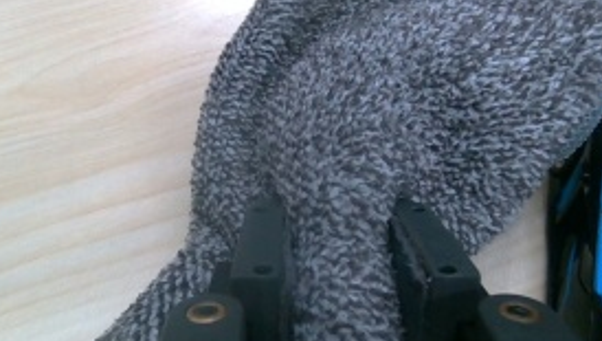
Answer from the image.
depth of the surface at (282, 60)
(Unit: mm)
114 mm
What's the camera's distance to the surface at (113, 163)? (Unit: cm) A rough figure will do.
15 cm
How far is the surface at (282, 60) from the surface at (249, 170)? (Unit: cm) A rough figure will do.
3 cm
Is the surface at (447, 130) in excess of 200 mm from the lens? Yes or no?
no
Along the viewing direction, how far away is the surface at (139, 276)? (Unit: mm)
136 mm
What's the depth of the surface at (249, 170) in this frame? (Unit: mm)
105 mm
